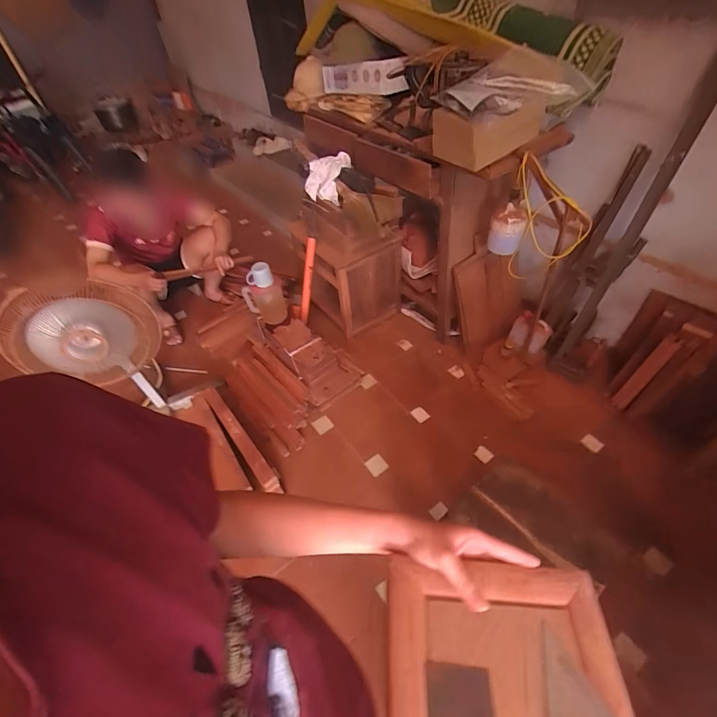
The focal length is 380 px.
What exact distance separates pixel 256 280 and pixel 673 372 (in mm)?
1730

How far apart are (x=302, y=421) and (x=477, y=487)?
3.034 ft

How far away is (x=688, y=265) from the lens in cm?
147.9

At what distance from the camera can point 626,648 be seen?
1084mm

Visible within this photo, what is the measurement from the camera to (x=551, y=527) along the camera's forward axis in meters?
0.79

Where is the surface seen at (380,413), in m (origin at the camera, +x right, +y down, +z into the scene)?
(0.097, 0.248, 1.691)

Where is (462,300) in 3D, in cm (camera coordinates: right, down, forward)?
(48.8, -27.1, 177.3)

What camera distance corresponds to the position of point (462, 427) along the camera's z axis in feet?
5.50

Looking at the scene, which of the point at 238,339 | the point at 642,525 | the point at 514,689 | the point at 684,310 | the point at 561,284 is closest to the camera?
the point at 514,689

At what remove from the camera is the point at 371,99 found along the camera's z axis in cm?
172.4

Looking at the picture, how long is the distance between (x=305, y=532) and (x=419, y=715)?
198mm

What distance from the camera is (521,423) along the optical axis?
158.1cm

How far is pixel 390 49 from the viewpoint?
1.67 metres

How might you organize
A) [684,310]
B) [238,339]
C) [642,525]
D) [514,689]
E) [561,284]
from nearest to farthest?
[514,689] < [642,525] < [684,310] < [561,284] < [238,339]

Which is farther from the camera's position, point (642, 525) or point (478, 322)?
point (478, 322)

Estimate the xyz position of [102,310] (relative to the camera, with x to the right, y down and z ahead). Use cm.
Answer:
(-85.2, -15.8, 125.2)

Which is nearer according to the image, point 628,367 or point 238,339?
point 628,367

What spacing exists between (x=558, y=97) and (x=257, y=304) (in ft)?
4.41

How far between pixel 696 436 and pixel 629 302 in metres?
0.61

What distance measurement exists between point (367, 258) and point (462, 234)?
436 millimetres

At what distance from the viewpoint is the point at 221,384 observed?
1887mm

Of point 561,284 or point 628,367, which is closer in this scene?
point 628,367

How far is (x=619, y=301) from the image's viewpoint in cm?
169.2
